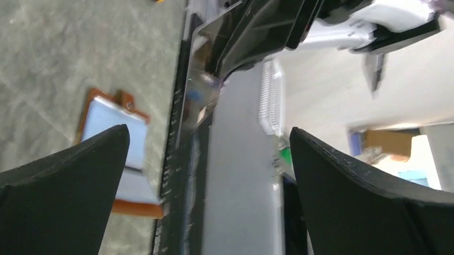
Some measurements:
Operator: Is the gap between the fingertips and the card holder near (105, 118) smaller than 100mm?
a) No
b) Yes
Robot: a
